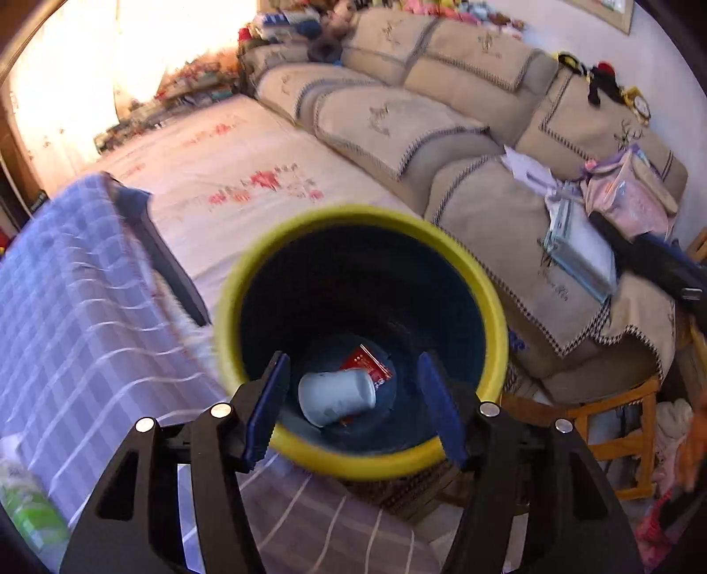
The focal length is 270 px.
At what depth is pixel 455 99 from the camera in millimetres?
1022

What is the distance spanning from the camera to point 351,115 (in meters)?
0.933

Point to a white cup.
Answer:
[338,396]

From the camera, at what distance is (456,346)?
251 mm

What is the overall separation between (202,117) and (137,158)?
21.95 inches

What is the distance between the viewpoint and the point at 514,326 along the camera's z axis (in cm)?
75.2

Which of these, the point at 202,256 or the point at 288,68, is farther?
the point at 288,68

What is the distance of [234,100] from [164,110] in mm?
588

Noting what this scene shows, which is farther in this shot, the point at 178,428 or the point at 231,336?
the point at 231,336

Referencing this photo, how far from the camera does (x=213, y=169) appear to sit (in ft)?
3.444

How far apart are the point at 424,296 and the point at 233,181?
3.372ft

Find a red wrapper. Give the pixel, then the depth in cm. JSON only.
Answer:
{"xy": [369, 362], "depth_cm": 37.8}

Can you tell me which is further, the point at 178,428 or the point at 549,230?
the point at 549,230

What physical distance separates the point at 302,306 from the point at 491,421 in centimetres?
25.0

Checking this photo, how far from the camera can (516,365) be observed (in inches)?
32.62

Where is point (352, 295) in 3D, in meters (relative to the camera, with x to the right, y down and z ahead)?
(0.002, 0.005, 0.322)

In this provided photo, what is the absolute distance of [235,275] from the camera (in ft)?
0.671

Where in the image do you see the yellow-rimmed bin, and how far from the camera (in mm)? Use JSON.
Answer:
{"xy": [497, 309], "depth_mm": 209}

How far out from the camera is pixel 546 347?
0.666m

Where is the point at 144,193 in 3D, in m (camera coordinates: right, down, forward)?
(-0.302, -0.142, 0.293)
